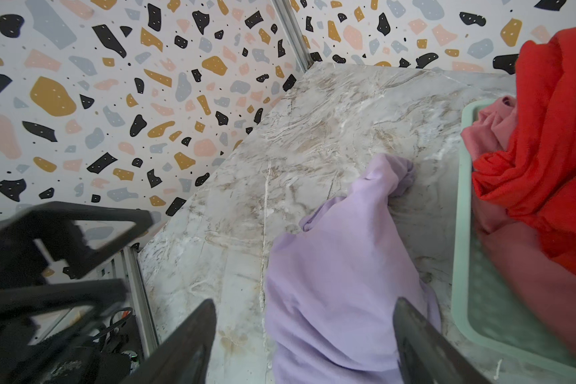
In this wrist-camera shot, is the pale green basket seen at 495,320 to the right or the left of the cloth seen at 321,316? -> right
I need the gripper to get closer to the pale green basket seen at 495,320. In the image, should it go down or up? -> down
